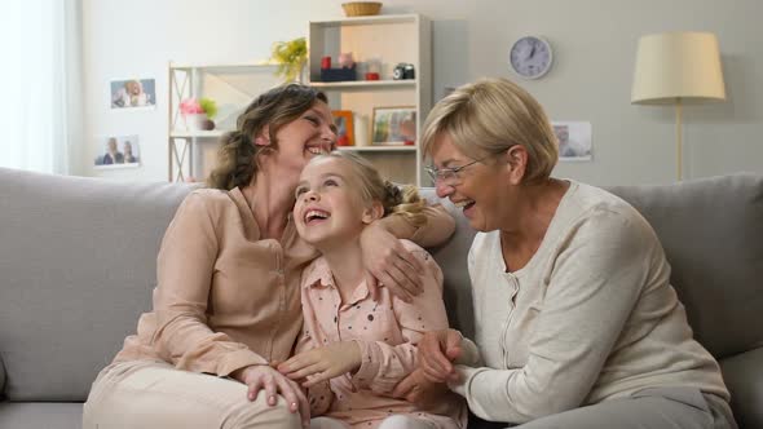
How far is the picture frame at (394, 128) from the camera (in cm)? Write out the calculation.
Endpoints: (371, 128), (417, 128)
True size ~ 26.0 cm
Apparent size = 417 - 371 = 46 px
Focal length ~ 1010 px
Depth = focal length * true size / apparent size = 1010 * 26.0 / 46 = 570.9 cm
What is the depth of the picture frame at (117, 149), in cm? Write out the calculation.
Endpoints: (93, 160), (140, 158)
True size ~ 29.3 cm
Apparent size = sqrt((140 - 93)**2 + (160 - 158)**2) = 47 px
Depth = focal length * true size / apparent size = 1010 * 29.3 / 47 = 629.6 cm
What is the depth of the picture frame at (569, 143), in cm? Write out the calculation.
Endpoints: (552, 129), (592, 129)
True size ~ 22.4 cm
Apparent size = 592 - 552 = 40 px
Depth = focal length * true size / apparent size = 1010 * 22.4 / 40 = 565.6 cm
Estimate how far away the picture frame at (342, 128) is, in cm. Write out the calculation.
Endpoints: (342, 109), (344, 146)
True size ~ 21.1 cm
Apparent size = sqrt((344 - 342)**2 + (146 - 109)**2) = 37 px
Depth = focal length * true size / apparent size = 1010 * 21.1 / 37 = 576.0 cm
